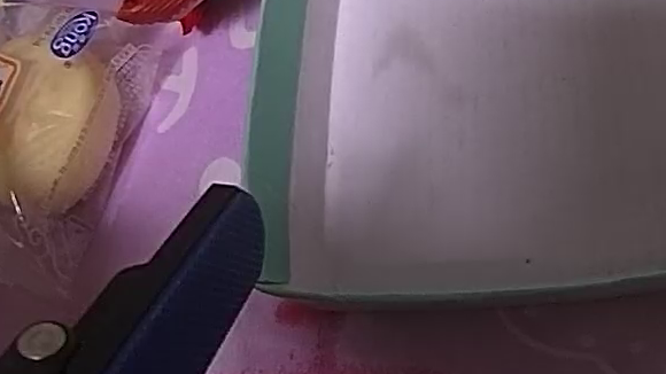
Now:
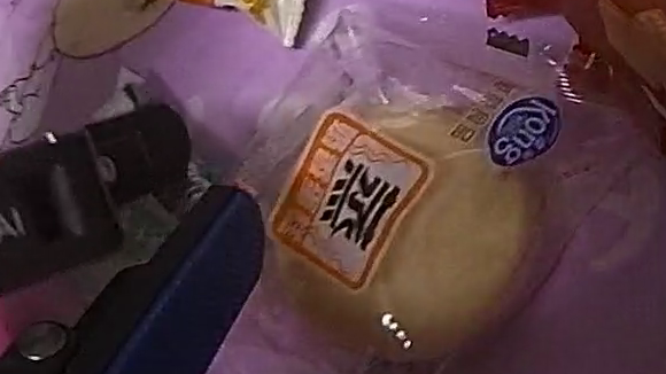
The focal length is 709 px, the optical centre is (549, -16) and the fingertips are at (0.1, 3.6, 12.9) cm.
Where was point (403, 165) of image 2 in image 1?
[4, 67]
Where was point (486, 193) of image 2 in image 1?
[56, 77]
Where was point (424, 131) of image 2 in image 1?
[18, 45]
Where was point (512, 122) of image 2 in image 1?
[67, 29]
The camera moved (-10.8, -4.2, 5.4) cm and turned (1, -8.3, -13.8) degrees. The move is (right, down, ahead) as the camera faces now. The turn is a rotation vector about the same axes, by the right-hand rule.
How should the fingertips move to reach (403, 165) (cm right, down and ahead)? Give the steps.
Match in image 1: (4, 67)
Lens distortion: too large to triangulate
Estimated depth: about 12.8 cm
Right of the camera = (x - centre x) * depth / focal length = (403 - 549) * 12.8 / 709 = -2.6 cm
Down from the camera = (y - centre y) * depth / focal length = (165 - (-16)) * 12.8 / 709 = 3.3 cm
Offset = (right, down, depth) - fingertips = (-2.6, 3.3, 12.8) - (0.1, 3.6, 12.9) = (-2.7, -0.3, -0.1) cm
Between the fingers? maybe
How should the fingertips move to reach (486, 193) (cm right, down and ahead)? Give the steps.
Match in image 1: (56, 77)
Lens distortion: too large to triangulate
Estimated depth: about 13.2 cm
Right of the camera = (x - centre x) * depth / focal length = (486 - 549) * 13.2 / 709 = -1.2 cm
Down from the camera = (y - centre y) * depth / focal length = (193 - (-16)) * 13.2 / 709 = 3.9 cm
Offset = (right, down, depth) - fingertips = (-1.2, 3.9, 13.2) - (0.1, 3.6, 12.9) = (-1.3, 0.3, 0.3) cm
Between the fingers? yes
